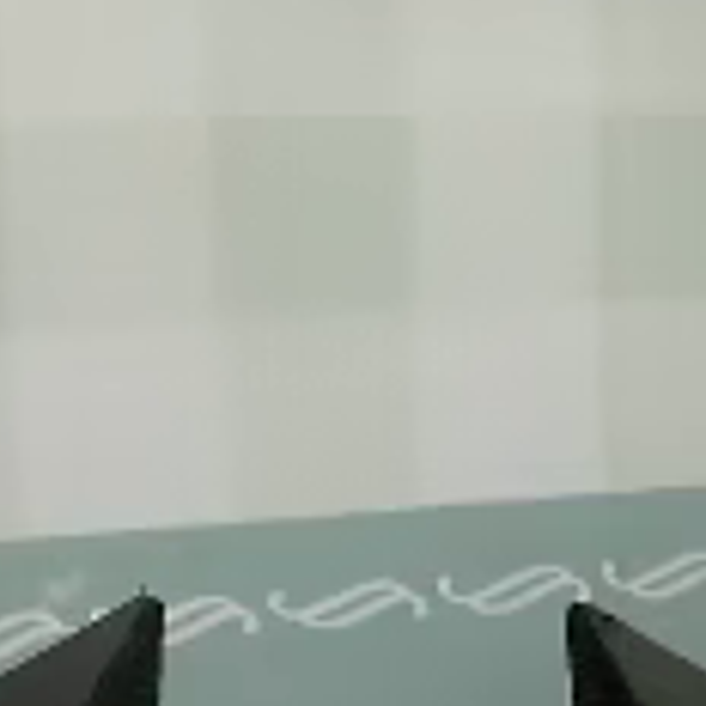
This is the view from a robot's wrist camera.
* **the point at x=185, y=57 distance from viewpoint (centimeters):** 27.9
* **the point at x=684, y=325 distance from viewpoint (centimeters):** 29.8
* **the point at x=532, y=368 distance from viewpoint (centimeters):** 29.3
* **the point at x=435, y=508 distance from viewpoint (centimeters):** 29.1
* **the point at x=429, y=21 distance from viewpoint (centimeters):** 28.6
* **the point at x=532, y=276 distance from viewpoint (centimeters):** 29.2
